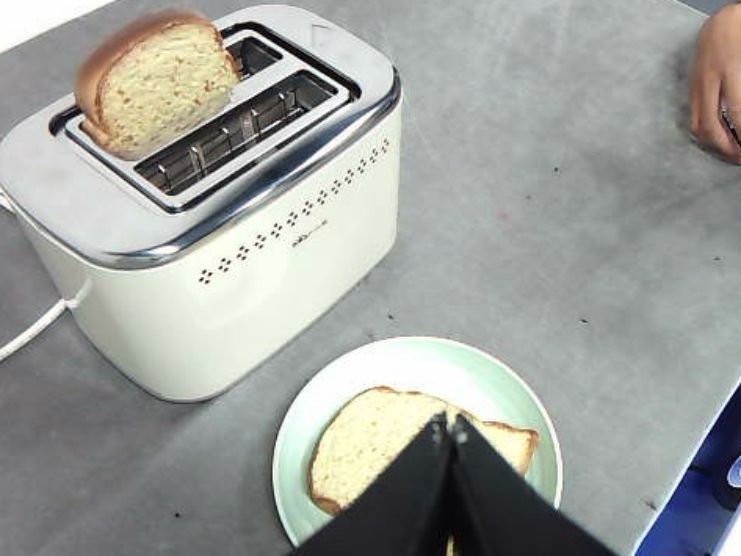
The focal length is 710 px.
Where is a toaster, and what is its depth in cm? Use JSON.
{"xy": [195, 254], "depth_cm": 40.5}
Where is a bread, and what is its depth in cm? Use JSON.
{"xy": [163, 74], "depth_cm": 45.0}
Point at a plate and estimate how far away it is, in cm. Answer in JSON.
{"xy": [448, 370], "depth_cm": 55.5}
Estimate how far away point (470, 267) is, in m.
0.633
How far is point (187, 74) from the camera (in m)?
0.462
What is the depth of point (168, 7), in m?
0.832
